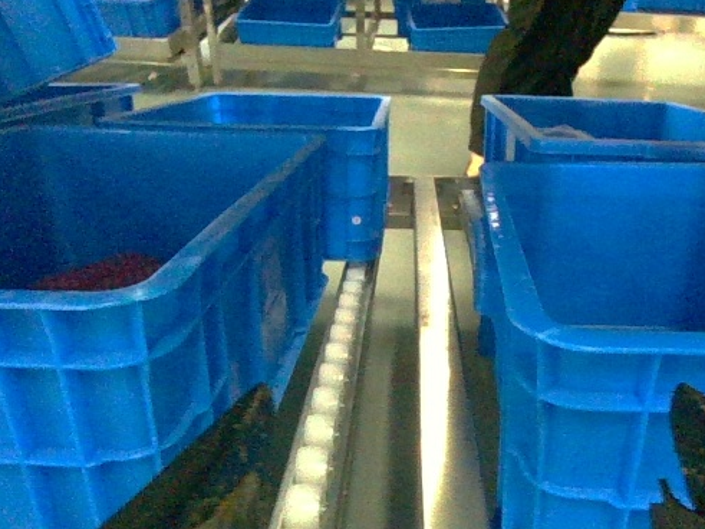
**The blue box at x=83, y=390: left or right of the hand?**
left

**Forward distance along the gripper's axis, fingertips to the blue box at x=83, y=390 (millimetres)? Roughly is fine.**
roughly 102 mm

